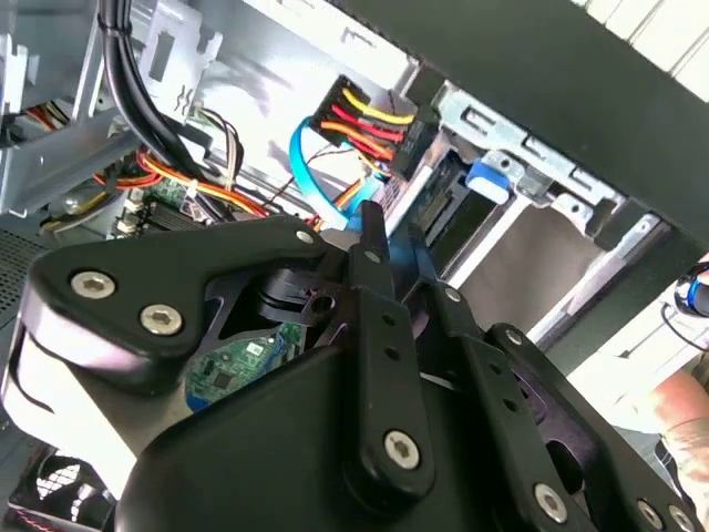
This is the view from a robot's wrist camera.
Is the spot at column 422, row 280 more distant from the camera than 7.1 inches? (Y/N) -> N
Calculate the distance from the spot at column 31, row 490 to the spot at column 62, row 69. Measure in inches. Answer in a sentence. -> The spot at column 62, row 69 lies at a distance from the spot at column 31, row 490 of about 11.5 inches.
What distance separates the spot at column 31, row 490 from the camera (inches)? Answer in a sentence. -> From the lens, the spot at column 31, row 490 is about 12.4 inches away.
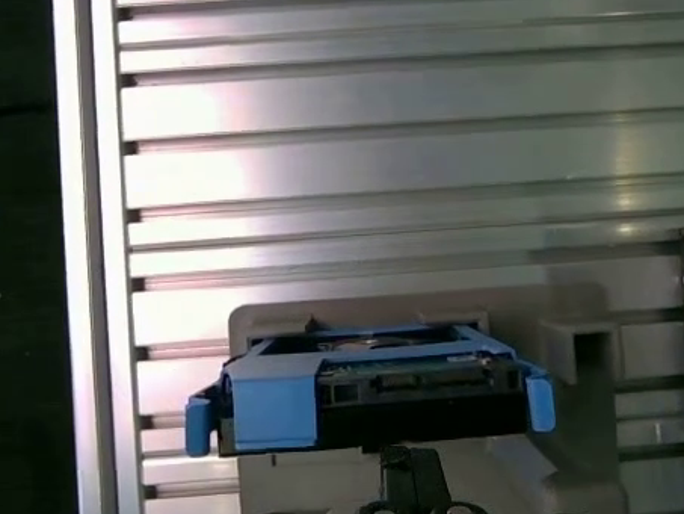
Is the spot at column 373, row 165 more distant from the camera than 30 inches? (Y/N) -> N
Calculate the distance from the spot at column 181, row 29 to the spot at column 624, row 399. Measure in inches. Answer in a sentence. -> The spot at column 624, row 399 lies at a distance from the spot at column 181, row 29 of about 13.3 inches.
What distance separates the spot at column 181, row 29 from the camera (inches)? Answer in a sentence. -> From the lens, the spot at column 181, row 29 is about 13.8 inches away.
